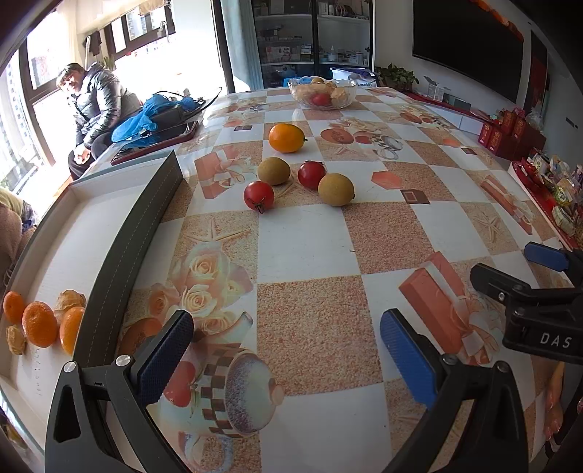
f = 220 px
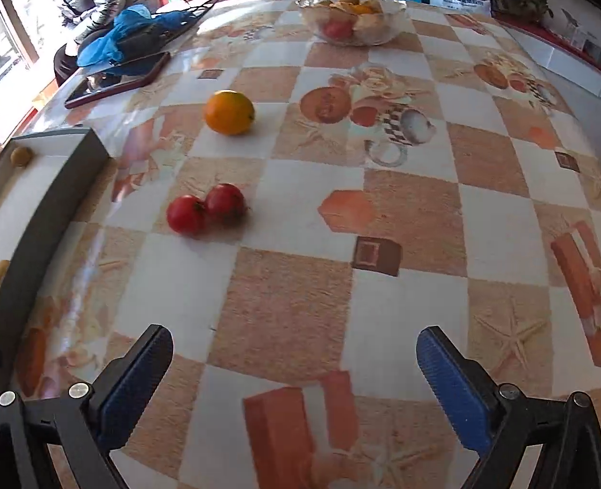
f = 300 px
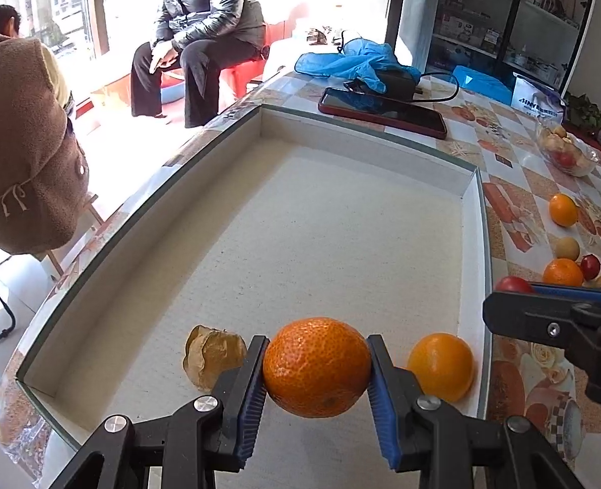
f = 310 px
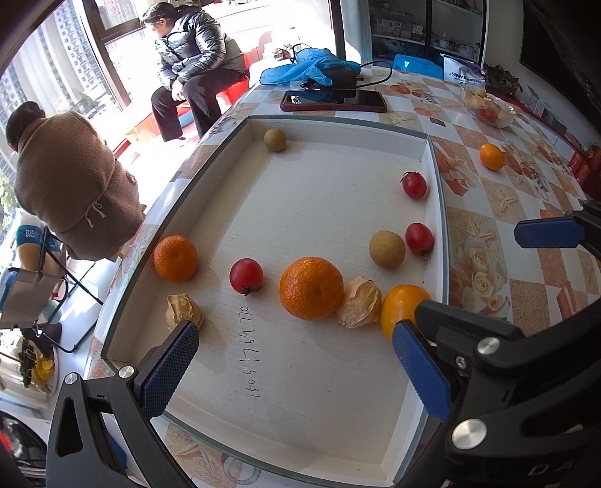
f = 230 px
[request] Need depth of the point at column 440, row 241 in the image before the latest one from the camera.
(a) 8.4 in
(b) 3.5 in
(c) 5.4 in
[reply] (a)
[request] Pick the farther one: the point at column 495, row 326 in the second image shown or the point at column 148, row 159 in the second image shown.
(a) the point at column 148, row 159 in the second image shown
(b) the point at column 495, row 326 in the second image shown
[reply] (a)
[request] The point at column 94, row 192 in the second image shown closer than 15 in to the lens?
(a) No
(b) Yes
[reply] (b)
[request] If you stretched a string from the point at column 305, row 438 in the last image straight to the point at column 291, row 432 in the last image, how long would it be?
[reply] 0.4 in
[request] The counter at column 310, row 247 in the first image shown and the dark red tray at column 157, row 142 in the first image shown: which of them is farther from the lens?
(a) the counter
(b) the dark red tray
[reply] (b)
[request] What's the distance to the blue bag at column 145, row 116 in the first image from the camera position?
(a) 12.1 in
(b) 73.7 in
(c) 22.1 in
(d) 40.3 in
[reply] (a)
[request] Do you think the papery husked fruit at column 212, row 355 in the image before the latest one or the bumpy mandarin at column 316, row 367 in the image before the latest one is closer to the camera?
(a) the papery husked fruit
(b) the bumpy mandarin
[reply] (b)
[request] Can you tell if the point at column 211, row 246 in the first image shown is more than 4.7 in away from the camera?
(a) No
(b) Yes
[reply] (b)
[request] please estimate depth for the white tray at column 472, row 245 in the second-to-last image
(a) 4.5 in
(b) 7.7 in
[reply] (b)
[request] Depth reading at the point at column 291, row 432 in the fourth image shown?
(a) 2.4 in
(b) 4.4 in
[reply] (b)
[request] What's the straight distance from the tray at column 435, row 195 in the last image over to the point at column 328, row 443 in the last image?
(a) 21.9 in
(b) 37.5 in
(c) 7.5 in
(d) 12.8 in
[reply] (c)
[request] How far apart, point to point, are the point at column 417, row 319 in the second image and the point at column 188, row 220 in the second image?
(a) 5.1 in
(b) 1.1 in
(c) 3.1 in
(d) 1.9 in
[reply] (a)
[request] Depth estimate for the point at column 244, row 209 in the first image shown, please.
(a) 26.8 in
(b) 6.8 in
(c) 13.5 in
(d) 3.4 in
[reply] (b)
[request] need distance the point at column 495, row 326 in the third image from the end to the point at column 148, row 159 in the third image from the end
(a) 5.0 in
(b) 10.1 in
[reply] (b)
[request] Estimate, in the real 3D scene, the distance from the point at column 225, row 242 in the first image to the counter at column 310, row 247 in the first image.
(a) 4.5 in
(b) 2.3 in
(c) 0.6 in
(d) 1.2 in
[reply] (b)
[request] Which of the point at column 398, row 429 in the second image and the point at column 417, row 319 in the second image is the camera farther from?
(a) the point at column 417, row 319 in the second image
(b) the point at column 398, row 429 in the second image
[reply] (a)
